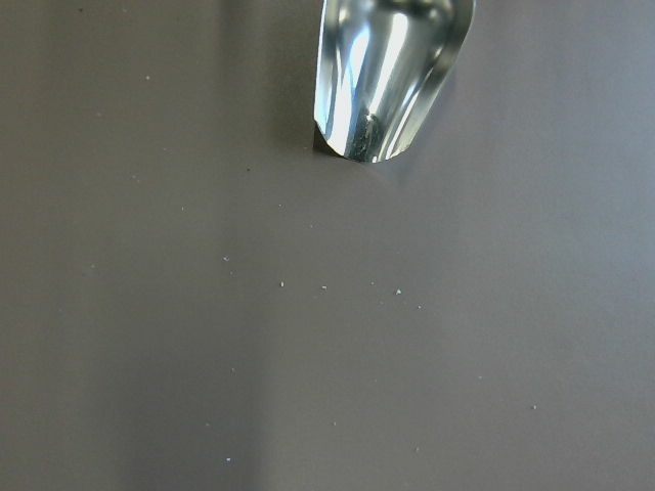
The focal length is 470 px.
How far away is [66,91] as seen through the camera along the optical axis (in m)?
0.334

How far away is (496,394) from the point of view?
328 millimetres

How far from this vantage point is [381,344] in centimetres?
32.7

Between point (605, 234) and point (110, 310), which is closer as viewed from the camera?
point (110, 310)

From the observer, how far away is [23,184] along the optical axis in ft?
1.070

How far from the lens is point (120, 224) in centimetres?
32.7

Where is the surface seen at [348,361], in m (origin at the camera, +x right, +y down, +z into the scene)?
(0.014, 0.081, 0.325)

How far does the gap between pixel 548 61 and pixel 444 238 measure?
156 mm

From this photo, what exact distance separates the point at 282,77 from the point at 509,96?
166 millimetres

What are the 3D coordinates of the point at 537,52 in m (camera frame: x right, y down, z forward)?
(0.156, -0.143, 0.352)

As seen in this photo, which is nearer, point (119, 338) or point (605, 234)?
point (119, 338)

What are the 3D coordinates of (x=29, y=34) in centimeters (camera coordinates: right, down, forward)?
(-21.4, -15.0, 33.7)

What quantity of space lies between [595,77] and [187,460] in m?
0.399

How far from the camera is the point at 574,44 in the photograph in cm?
35.4

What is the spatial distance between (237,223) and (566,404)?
0.262 meters

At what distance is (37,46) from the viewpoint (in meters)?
0.336

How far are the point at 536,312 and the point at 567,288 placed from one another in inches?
1.12

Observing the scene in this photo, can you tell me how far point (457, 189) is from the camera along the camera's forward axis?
0.340 m

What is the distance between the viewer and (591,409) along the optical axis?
0.330 m

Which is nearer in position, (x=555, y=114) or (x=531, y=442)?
(x=531, y=442)

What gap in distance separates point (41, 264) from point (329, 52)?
24.2 centimetres
